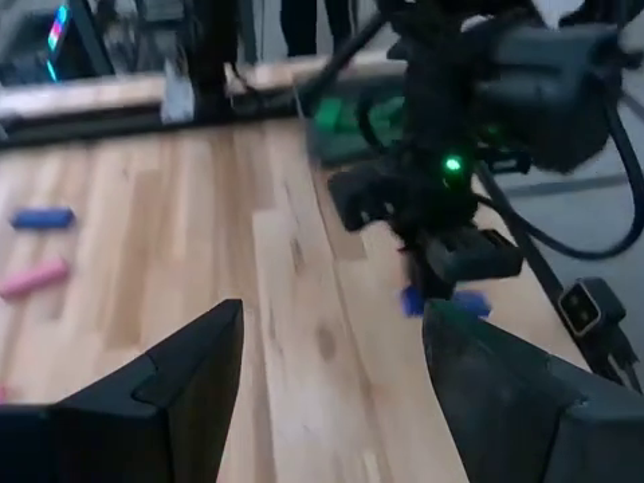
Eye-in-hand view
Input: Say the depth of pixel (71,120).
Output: about 69 centimeters
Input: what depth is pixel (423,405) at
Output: about 41 centimeters
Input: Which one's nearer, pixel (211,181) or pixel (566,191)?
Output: pixel (211,181)
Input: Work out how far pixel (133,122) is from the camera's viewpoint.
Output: about 68 centimeters
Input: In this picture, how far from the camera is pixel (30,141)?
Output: about 66 centimeters
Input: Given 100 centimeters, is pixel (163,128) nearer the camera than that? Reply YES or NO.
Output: YES
